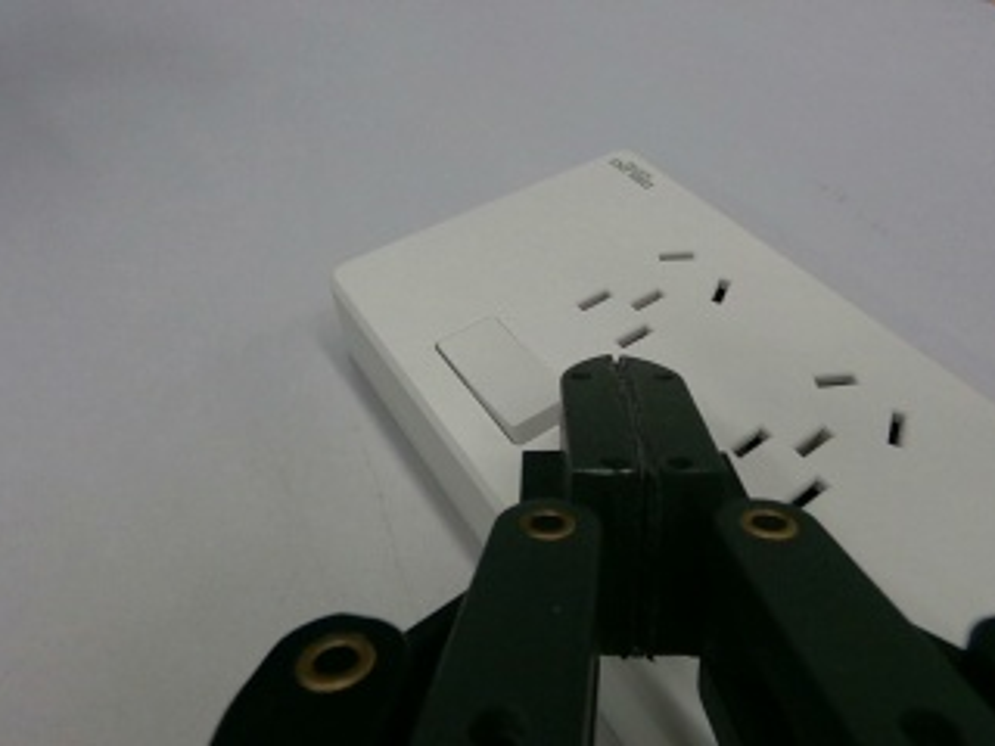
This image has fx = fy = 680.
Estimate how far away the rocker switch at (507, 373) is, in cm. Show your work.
True size ≈ 1.4 cm
Edges: (476, 400), (531, 354)
Size in the image = sqrt((531 - 476)^2 + (400 - 354)^2) = 72 px
Depth = focal length * true size / size in the image = 680 * 1.4 / 72 = 13.2 cm
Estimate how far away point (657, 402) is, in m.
0.090
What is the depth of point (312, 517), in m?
0.133
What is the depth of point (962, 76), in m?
0.252
